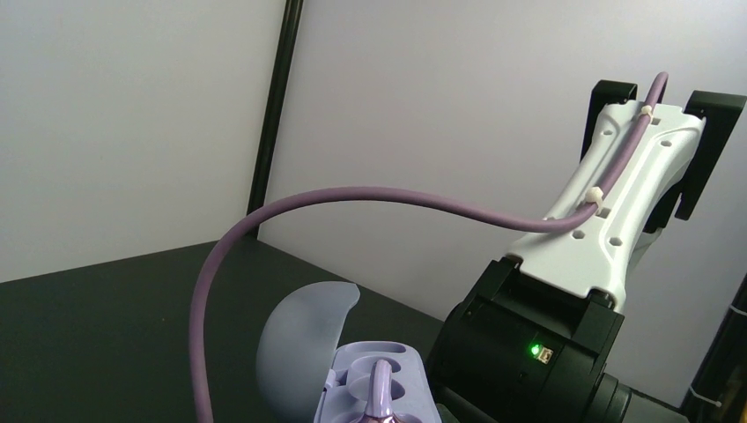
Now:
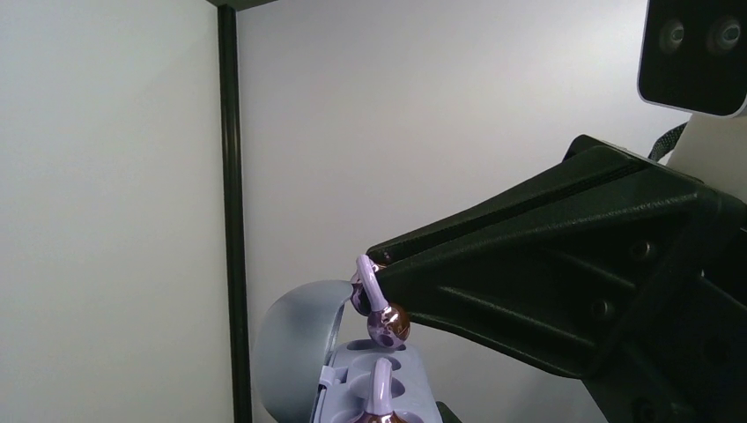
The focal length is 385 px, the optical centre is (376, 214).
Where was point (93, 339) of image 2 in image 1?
[158, 111]
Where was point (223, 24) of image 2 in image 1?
out of view
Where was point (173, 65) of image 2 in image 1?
out of view
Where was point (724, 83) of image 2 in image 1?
moved
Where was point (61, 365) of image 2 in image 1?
[133, 119]
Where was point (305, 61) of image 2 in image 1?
out of view
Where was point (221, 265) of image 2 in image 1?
[263, 96]
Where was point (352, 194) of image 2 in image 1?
[394, 62]
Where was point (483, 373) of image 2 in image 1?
[455, 238]
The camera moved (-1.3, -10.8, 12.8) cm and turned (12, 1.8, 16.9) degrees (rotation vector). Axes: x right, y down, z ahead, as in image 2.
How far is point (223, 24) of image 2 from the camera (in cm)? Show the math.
In image 1: out of view, so can't triangulate
Depth ≈ 84.9 cm
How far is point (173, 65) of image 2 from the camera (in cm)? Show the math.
In image 1: out of view, so can't triangulate
Depth ≈ 73.6 cm
